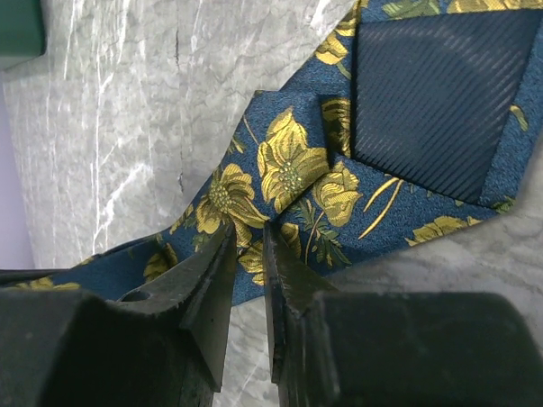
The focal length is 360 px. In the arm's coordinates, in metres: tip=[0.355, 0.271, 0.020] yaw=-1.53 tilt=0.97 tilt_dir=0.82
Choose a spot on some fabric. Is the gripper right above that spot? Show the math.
Fabric: at (294, 168)
Where the gripper would land: (249, 232)
Offset right in the image ≈ 0.027 m
Offset up in the image ≈ 0.031 m
Image right, in the arm's axes = (cos(yaw), sin(yaw)) = (cos(-1.53), sin(-1.53)) = (0.041, -0.999)
Image up, in the arm's axes = (-sin(yaw), cos(yaw)) = (0.999, 0.041)
Move = offset right × image right + offset up × image up = 0.027 × (0.041, -0.999) + 0.031 × (0.999, 0.041) = (0.032, -0.026) m
New position = tip + move = (0.355, 0.271) + (0.032, -0.026) = (0.387, 0.245) m
Length of the move = √(0.032² + (-0.026)²) = 0.041 m
Lined up (within 0.02 m)? 0.041 ≥ 0.02, so no
